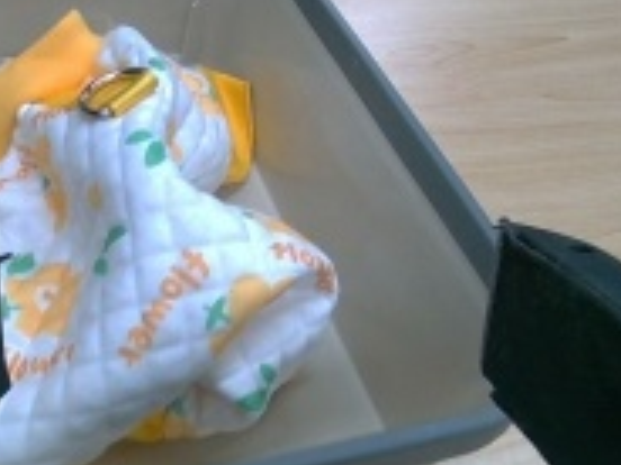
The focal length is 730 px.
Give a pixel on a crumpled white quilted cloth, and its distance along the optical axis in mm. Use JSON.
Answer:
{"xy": [146, 281], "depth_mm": 177}

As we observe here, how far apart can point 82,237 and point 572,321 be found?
154mm

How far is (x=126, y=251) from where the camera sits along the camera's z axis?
181mm

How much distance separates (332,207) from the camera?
28.3 centimetres

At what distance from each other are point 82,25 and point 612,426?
23.1 centimetres

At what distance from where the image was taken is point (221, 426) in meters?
0.20

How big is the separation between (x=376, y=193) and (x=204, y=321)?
9.9 cm

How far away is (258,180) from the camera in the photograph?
1.083ft

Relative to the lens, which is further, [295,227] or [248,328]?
[295,227]

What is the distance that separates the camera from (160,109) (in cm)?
21.5

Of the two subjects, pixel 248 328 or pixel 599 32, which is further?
pixel 599 32

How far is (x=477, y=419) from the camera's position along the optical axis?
173 mm

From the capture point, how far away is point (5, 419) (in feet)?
0.57

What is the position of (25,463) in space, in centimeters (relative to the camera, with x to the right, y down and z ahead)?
(-7.0, 5.8, 17.2)

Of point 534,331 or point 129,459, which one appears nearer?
point 534,331

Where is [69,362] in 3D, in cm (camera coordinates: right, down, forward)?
(-6.1, 3.3, 17.7)

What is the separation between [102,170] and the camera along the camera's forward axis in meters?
0.20

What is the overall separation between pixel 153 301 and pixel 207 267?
16 millimetres
